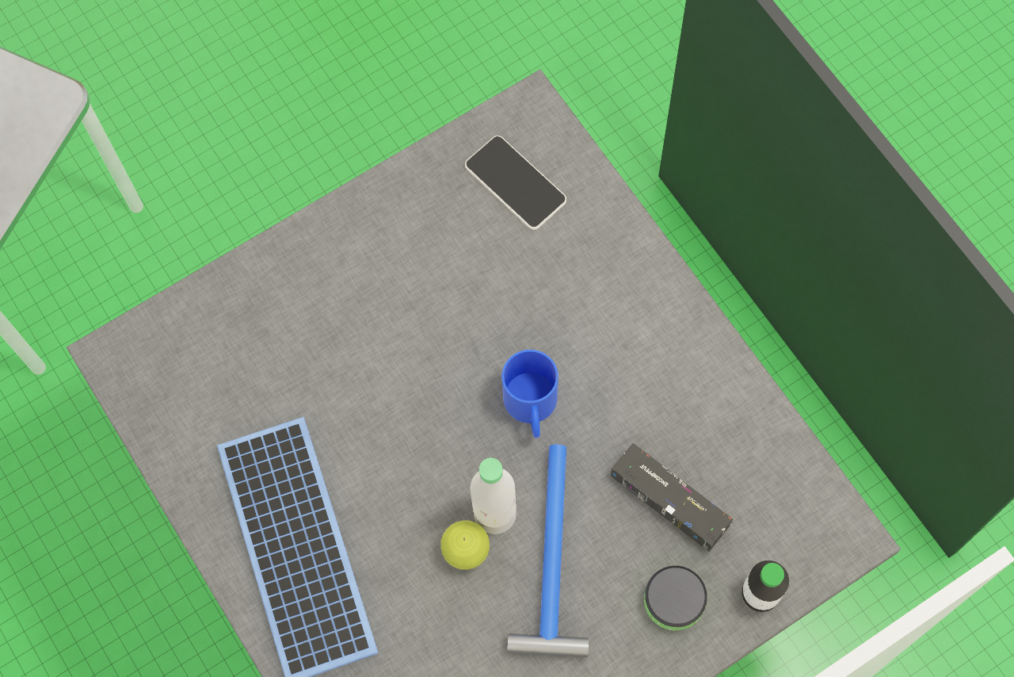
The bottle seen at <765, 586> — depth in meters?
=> 2.20m
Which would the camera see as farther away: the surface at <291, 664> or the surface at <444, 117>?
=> the surface at <444, 117>
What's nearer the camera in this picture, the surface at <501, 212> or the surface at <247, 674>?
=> the surface at <501, 212>
